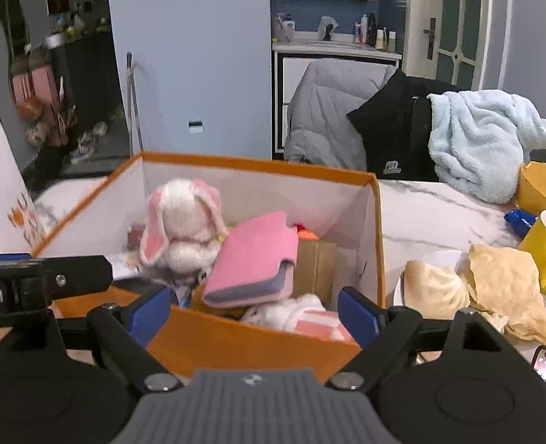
checking depth order, the spot at (x=33, y=324) or the spot at (x=334, y=104) nearer the camera? Answer in a sentence.
The spot at (x=33, y=324) is closer.
From the camera, how far is the spot at (x=190, y=34)? Tell me briefly.
1.48 m, roughly.
Please compute the straight-line distance between the spot at (x=448, y=24) and the spot at (x=49, y=250). Tell me briefly.
~1.81 m
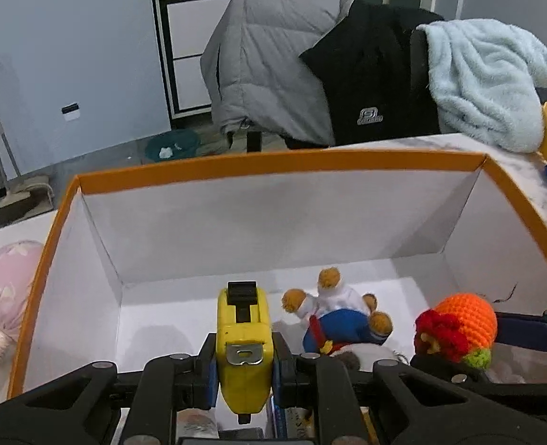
checking depth order, the spot at (x=156, y=416) or the pale blue towel at (x=485, y=81) nearer the camera? Answer in a sentence.
The spot at (x=156, y=416) is closer.
From the camera, how far is the yellow tape measure at (x=244, y=347)? Tell me briefly.
0.11 m, roughly.
Please compute the straight-line distance between the pink rattle at (x=5, y=290) and the yellow tape measure at (x=244, y=347). Tell me briefly.
~0.18 m
